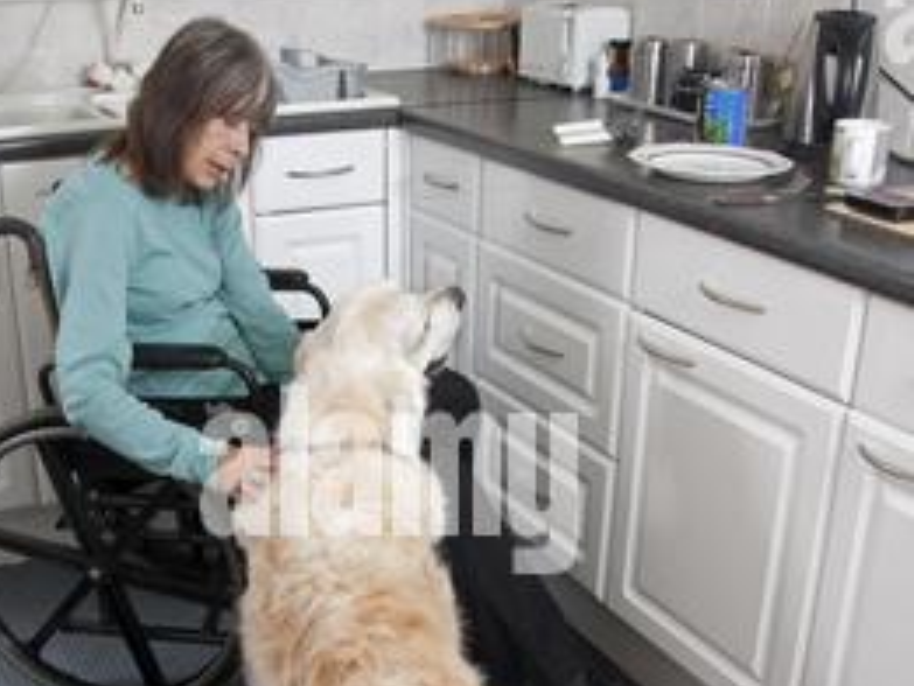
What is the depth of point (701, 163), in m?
2.361
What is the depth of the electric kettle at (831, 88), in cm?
241.4
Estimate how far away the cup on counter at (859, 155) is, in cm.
217.8
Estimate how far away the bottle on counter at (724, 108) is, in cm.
251.9
